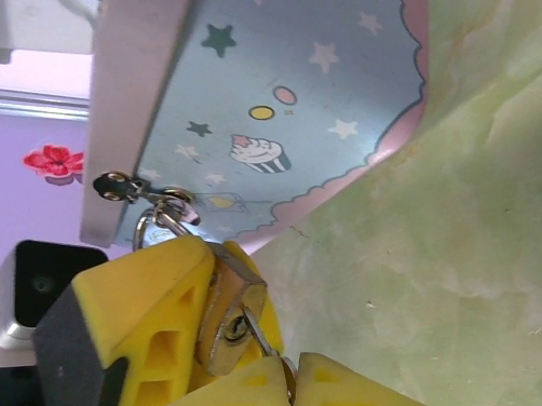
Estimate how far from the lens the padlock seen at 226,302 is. approximately 11.1 centimeters
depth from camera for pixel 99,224 approximately 17.5 centimeters
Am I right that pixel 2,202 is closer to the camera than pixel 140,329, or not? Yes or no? no
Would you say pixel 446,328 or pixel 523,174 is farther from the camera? pixel 446,328
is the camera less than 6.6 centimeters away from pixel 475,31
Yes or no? no
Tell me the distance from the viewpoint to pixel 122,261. approximately 12.1 centimeters
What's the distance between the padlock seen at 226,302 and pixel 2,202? approximately 79.8 centimeters
